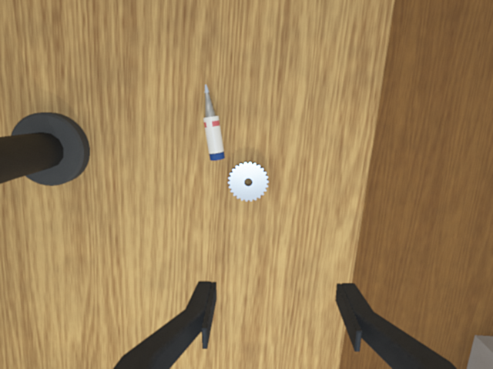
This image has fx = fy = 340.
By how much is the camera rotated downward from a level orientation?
roughly 78°

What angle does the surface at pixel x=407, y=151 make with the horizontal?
roughly 0°

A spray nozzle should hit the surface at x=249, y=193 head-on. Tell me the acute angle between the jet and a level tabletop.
roughly 90°

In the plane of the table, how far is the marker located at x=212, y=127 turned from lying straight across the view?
roughly 82°

